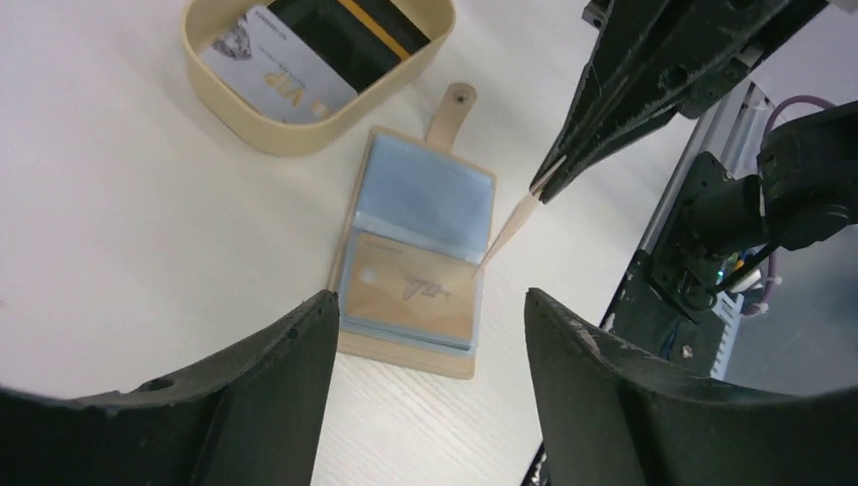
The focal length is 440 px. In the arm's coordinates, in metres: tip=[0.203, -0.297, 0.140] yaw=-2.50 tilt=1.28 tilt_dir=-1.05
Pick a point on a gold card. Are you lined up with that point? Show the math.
Gold card: at (412, 286)
Going straight down, the gripper lands at: (351, 347)
Offset right in the image ≈ 0.036 m
Offset up in the image ≈ 0.040 m
Image right, in the arm's axes = (cos(yaw), sin(yaw)) = (cos(-2.50), sin(-2.50)) = (-0.801, -0.598)
Image up, in the arm's axes = (-sin(yaw), cos(yaw)) = (0.598, -0.801)
Move = offset right × image right + offset up × image up = 0.036 × (-0.801, -0.598) + 0.040 × (0.598, -0.801) = (-0.005, -0.054) m
New position = tip + move = (0.203, -0.297) + (-0.005, -0.054) = (0.198, -0.351) m
Length of the move = √((-0.005)² + (-0.054)²) = 0.054 m
Lined up (within 0.02 m)? 0.054 ≥ 0.02, so no
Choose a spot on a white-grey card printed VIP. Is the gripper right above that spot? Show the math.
White-grey card printed VIP: at (260, 58)
Going straight down, the gripper lands at: (351, 347)
Offset right in the image ≈ -0.074 m
Offset up in the image ≈ 0.174 m
Image right, in the arm's axes = (cos(yaw), sin(yaw)) = (cos(-2.50), sin(-2.50)) = (-0.801, -0.598)
Image up, in the arm's axes = (-sin(yaw), cos(yaw)) = (0.598, -0.801)
Move = offset right × image right + offset up × image up = -0.074 × (-0.801, -0.598) + 0.174 × (0.598, -0.801) = (0.163, -0.095) m
New position = tip + move = (0.203, -0.297) + (0.163, -0.095) = (0.366, -0.392) m
Length of the move = √(0.163² + (-0.095)²) = 0.189 m
Lined up (within 0.02 m)? 0.189 ≥ 0.02, so no
